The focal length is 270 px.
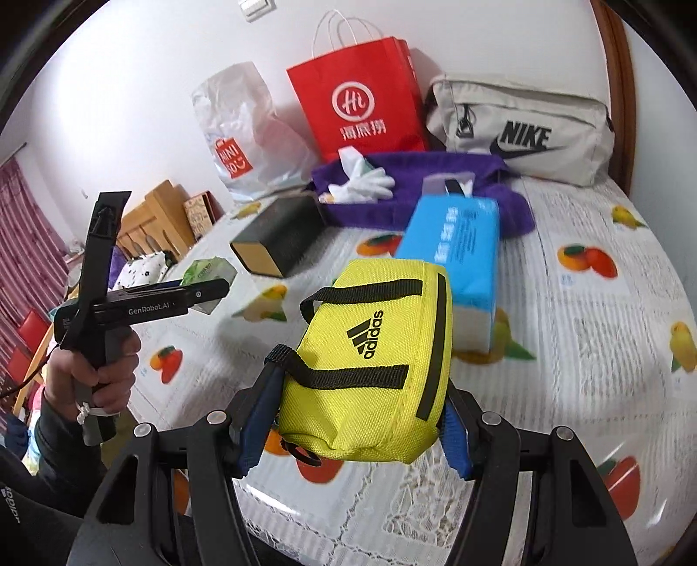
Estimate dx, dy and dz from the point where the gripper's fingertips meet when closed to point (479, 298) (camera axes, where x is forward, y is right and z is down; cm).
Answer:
(4.0, 8.5, -3.6)

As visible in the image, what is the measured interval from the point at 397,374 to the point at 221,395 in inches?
8.63

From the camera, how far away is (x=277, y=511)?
14.8 cm

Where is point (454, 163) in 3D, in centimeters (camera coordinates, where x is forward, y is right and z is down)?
(40.7, 17.7, -23.4)

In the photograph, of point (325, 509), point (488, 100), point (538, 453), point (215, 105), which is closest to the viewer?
point (538, 453)

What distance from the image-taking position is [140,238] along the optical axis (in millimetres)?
1105

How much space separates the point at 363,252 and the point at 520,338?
209mm

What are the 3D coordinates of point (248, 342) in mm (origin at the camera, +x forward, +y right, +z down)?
(279, -116, 51)

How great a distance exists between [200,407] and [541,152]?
597 mm

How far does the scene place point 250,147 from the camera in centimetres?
46.3

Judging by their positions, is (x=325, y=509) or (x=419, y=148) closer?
(x=325, y=509)

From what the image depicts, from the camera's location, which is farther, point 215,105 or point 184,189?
point 184,189

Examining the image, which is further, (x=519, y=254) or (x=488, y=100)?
(x=488, y=100)

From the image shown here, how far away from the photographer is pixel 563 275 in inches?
8.50

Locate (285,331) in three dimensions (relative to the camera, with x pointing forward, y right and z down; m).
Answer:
(0.276, -0.073, 0.037)

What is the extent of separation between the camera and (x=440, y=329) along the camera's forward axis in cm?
10.7

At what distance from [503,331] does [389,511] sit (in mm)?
168

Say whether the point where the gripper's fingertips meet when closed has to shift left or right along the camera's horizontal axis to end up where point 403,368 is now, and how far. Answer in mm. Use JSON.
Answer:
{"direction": "right", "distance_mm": 18}

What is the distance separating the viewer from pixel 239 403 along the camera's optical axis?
80 millimetres

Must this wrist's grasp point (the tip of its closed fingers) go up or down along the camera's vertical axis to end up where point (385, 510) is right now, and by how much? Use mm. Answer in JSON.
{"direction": "down", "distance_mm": 105}

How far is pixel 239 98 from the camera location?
394 mm

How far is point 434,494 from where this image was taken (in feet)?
0.440

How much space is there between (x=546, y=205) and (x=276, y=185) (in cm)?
52.8

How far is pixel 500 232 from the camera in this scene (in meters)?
0.273

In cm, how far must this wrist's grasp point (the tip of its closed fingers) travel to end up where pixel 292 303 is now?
19.1

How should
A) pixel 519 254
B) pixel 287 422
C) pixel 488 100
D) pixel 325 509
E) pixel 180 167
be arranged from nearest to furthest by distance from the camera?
pixel 287 422 < pixel 325 509 < pixel 519 254 < pixel 488 100 < pixel 180 167

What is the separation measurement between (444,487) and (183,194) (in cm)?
120.0
